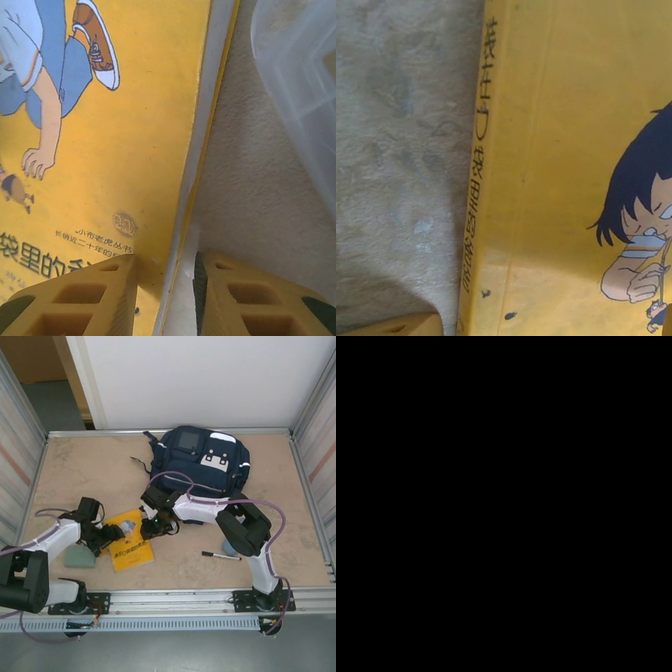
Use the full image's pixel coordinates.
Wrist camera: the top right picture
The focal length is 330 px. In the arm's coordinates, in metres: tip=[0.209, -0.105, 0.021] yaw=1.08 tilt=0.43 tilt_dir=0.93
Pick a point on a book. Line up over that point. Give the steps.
Book: pixel (557, 211)
Going straight down, the gripper lands at: (548, 319)
Error right in the image: about 0.000 m
Error up in the image: about 0.038 m
Image right, in the arm's axes = (cos(yaw), sin(yaw)) = (cos(1.08), sin(1.08)) = (0.471, 0.882)
Image up, in the arm's axes = (-sin(yaw), cos(yaw)) = (-0.882, 0.471)
Move = error right * image right + error up * image up = 0.000 * (0.471, 0.882) + 0.038 * (-0.882, 0.471) = (-0.034, 0.018) m
Goal = tip + move = (0.209, -0.105) + (-0.034, 0.018) = (0.175, -0.087) m
Distance to move = sqrt((-0.034)^2 + 0.018^2) = 0.038 m
Lined up before moving (within 0.02 m)? 0.038 >= 0.02, so no
